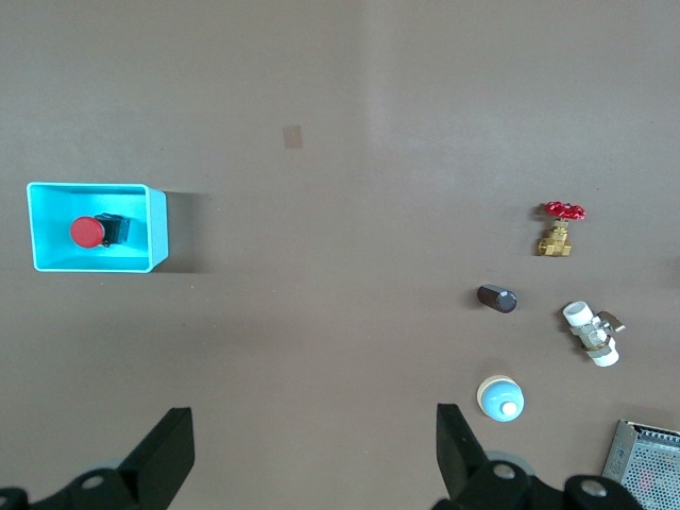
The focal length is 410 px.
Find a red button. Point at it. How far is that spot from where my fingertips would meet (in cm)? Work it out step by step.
Where the fingertips would meet: at (317, 415), depth ~ 16.4 cm
Red button: at (88, 233), depth ~ 49.0 cm
Ahead = object depth - fingertip depth = 49.0 - 16.4 = 32.6 cm
Right of the fingertips ~ -29.5 cm
Down from the fingertips ~ -9.4 cm
Straight-line distance = sqrt(ahead**2 + right**2 + down**2) = sqrt(32.6**2 + (-29.5)**2 + (-9.4)**2) = 45.0 cm
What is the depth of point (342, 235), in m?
0.574
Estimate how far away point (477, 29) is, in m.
0.536
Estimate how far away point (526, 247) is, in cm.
58.2
